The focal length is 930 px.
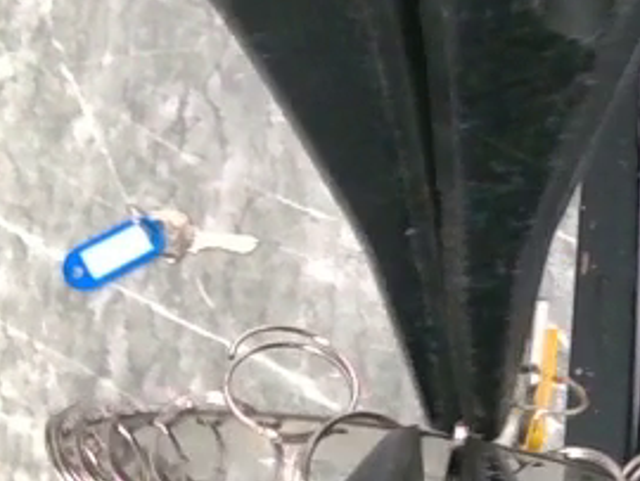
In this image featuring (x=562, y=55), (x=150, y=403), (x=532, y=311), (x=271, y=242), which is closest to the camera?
(x=562, y=55)

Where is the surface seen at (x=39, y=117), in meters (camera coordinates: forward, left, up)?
(0.491, 0.134, 0.059)

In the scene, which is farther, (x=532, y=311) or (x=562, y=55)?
(x=532, y=311)

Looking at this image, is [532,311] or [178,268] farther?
[178,268]

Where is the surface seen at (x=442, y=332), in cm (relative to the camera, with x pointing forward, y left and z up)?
(11.8, -1.6, -1.2)

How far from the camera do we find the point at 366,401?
0.422 metres

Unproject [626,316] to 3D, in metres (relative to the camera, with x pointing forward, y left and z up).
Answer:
(0.429, -0.147, -0.036)

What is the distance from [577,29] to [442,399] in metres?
0.063

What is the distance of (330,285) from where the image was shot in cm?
44.5

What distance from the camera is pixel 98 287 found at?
452mm

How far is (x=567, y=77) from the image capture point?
0.083m

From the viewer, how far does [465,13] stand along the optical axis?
0.080 meters

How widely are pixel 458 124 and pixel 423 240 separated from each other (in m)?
0.019

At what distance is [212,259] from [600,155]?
0.200m

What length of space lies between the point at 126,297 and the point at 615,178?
9.61 inches

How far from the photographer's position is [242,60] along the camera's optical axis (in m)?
0.496

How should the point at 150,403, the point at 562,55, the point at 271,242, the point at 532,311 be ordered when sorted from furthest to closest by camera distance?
the point at 271,242 → the point at 150,403 → the point at 532,311 → the point at 562,55

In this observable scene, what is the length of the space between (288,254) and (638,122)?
0.632 ft

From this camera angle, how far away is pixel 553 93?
0.085 m

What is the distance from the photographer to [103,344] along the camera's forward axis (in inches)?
17.37

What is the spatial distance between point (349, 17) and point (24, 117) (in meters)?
0.433

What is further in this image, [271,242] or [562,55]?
[271,242]

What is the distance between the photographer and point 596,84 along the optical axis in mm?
83
